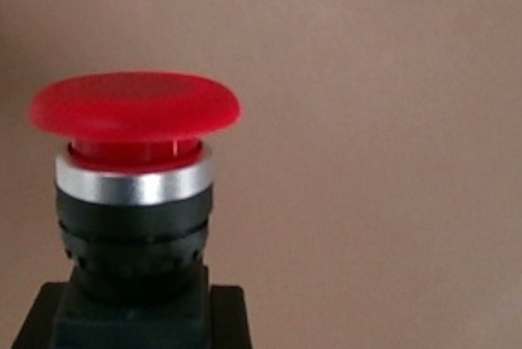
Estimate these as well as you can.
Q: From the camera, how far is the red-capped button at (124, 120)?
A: 12.1 cm
